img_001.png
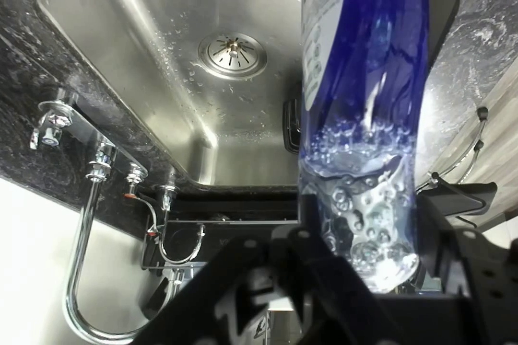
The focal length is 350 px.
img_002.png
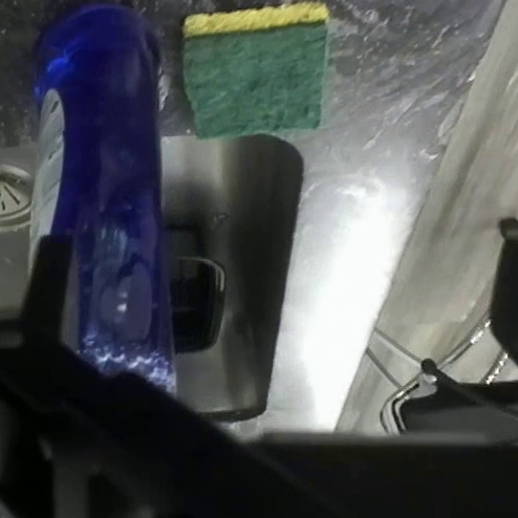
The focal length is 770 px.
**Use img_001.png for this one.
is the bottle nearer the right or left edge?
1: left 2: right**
2: right

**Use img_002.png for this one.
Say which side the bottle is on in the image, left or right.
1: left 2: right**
1: left

